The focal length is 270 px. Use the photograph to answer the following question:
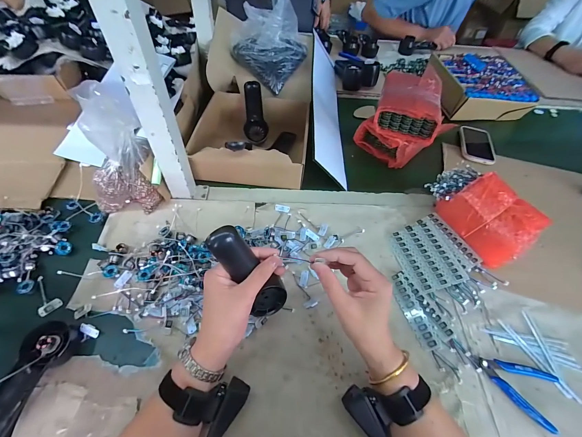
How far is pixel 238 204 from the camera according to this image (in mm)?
568

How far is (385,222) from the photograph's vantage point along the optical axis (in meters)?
0.57

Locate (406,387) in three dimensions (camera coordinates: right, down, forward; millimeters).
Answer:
(138, 202, 326)

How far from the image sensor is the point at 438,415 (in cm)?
32.6

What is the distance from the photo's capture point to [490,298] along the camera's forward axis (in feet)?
1.60

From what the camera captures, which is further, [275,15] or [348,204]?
[275,15]

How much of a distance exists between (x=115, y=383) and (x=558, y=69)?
5.730ft

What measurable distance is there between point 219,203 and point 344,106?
1.677 feet

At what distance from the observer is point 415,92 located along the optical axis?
63.6 centimetres

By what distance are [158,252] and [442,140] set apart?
774 mm

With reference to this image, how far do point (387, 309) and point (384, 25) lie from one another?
52.24 inches

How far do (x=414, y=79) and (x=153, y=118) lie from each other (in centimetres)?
59.4

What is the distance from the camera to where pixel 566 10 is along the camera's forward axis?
1.20m

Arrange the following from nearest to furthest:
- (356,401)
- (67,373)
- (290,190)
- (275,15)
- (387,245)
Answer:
1. (356,401)
2. (67,373)
3. (387,245)
4. (290,190)
5. (275,15)

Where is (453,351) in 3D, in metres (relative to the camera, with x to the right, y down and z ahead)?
(0.256, 0.209, 0.430)

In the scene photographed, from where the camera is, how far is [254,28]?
28.76 inches

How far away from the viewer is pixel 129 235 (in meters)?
0.50

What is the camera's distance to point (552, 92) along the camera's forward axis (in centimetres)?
103.0

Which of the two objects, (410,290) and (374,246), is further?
(374,246)

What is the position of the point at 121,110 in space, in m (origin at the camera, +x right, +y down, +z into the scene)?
(-0.309, -0.197, 0.500)

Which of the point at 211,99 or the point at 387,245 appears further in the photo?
the point at 211,99

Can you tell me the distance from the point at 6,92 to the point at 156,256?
0.67 m

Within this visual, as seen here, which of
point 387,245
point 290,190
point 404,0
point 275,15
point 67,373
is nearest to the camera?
point 67,373
